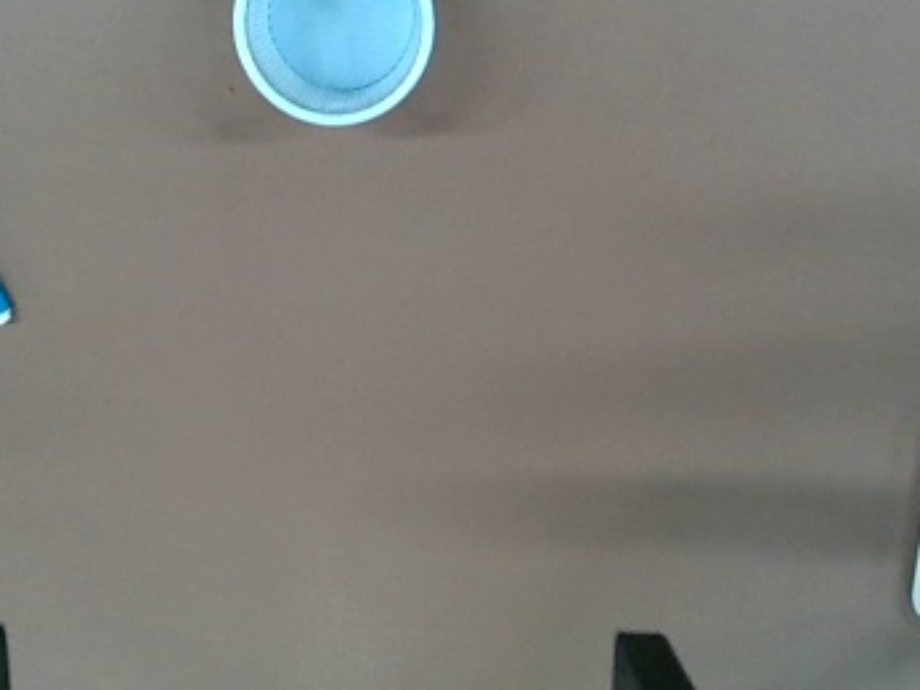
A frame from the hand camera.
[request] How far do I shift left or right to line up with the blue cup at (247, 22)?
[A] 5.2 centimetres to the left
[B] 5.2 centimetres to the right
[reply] [A]
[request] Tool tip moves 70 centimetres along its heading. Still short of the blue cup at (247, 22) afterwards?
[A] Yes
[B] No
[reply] [B]
